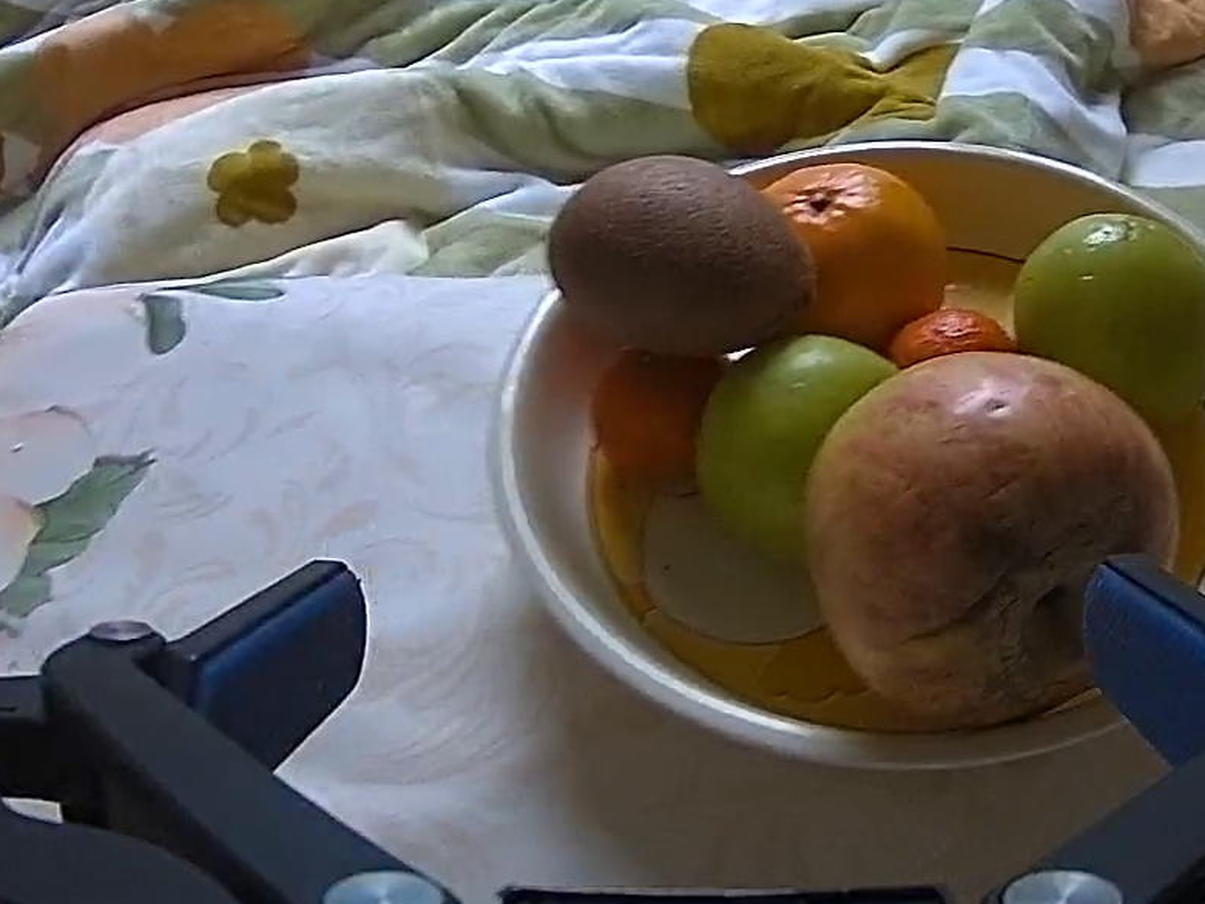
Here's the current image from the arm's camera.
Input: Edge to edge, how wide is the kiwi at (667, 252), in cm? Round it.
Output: 6 cm.
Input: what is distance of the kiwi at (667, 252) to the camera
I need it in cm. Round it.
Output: 25 cm.
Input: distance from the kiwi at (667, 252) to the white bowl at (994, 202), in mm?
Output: 120 mm.
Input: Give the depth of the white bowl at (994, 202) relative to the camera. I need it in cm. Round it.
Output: 33 cm.
